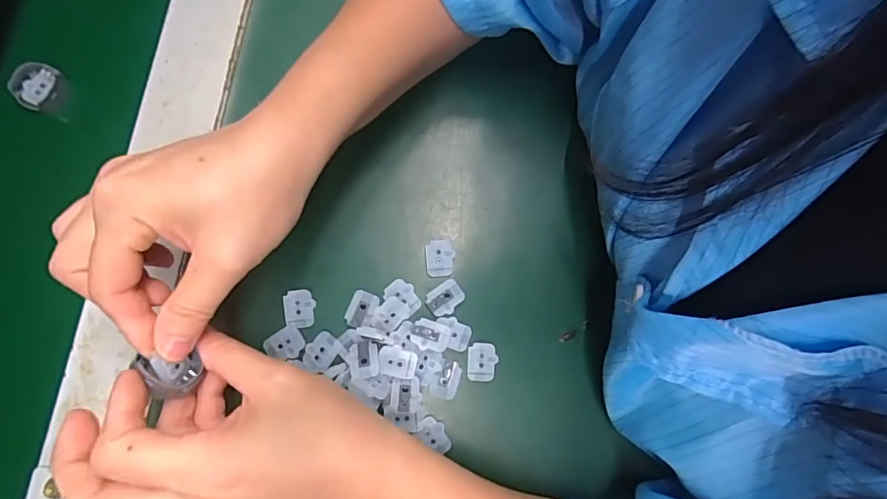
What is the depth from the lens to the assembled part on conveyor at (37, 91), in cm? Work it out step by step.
Opposite edges: (6, 88), (68, 88)
True size parallel to the image plane: about 3.8 cm
Size in the image = 68 - 6 = 62 px
Focal length: about 490 px
Depth = focal length * true size / size in the image = 490 * 3.8 / 62 = 30.0 cm
